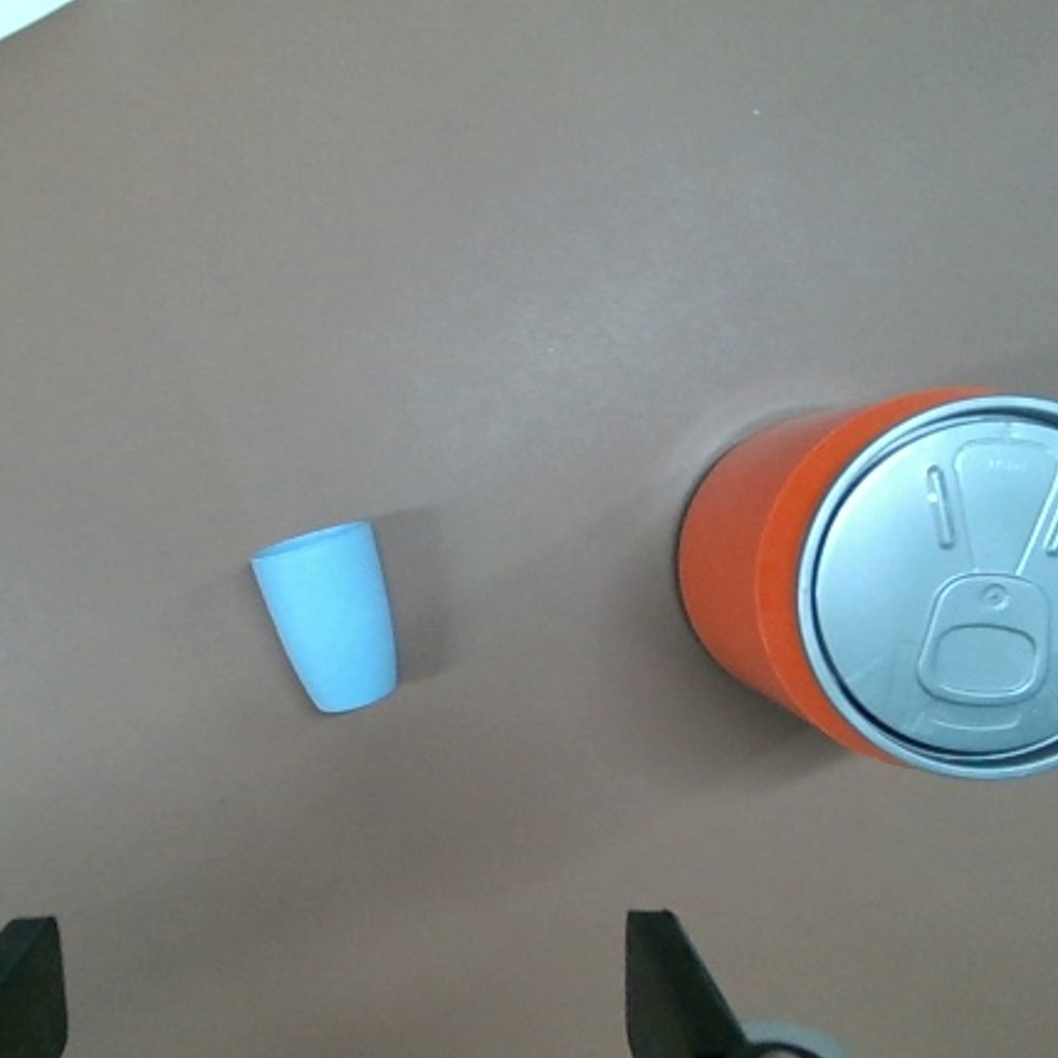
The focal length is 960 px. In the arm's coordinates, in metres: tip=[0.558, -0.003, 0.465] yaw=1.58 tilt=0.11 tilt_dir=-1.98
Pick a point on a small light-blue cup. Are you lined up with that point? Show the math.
Small light-blue cup: at (330, 616)
Spot straight below the gripper: (455, 618)
Gap right in the image: about -0.071 m
Gap up in the image: about 0.010 m
Image right, in the arm's axes = (cos(yaw), sin(yaw)) = (cos(1.58), sin(1.58)) = (-0.009, 1.000)
Image up, in the arm's axes = (-sin(yaw), cos(yaw)) = (-1.000, -0.009)
Move = gap right * image right + gap up * image up = -0.071 * (-0.009, 1.000) + 0.010 * (-1.000, -0.009) = (-0.009, -0.071) m
Goal = tip + move = (0.558, -0.003) + (-0.009, -0.071) = (0.549, -0.074) m
Length of the move = sqrt((-0.009)^2 + (-0.071)^2) = 0.072 m
Lined up (within 0.02 m)? 0.072 >= 0.02, so no
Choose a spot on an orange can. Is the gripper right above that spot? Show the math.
Orange can: at (920, 577)
Spot straight below the gripper: (455, 618)
Gap right in the image: about 0.207 m
Gap up in the image: about 0.040 m
Image right, in the arm's axes = (cos(yaw), sin(yaw)) = (cos(1.58), sin(1.58)) = (-0.009, 1.000)
Image up, in the arm's axes = (-sin(yaw), cos(yaw)) = (-1.000, -0.009)
Move = gap right * image right + gap up * image up = 0.207 * (-0.009, 1.000) + 0.040 * (-1.000, -0.009) = (-0.042, 0.207) m
Goal = tip + move = (0.558, -0.003) + (-0.042, 0.207) = (0.516, 0.204) m
Length of the move = sqrt((-0.042)^2 + 0.207^2) = 0.211 m
Lined up (within 0.02 m)? 0.211 >= 0.02, so no
